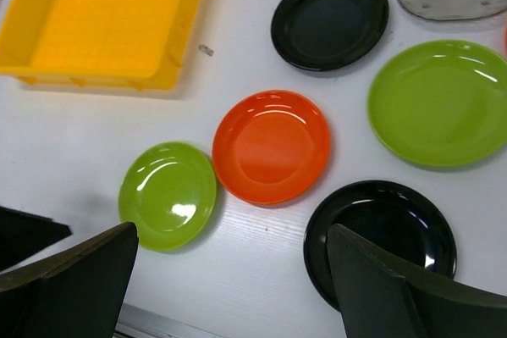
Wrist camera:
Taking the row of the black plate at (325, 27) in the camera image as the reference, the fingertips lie below it.
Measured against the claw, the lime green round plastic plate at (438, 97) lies right.
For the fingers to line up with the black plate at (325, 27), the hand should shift 0.112 m to the right.
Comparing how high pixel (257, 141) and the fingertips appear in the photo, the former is higher.
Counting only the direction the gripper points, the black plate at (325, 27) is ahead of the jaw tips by 0.367 m.
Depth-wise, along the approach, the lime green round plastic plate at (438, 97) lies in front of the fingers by 0.241 m.
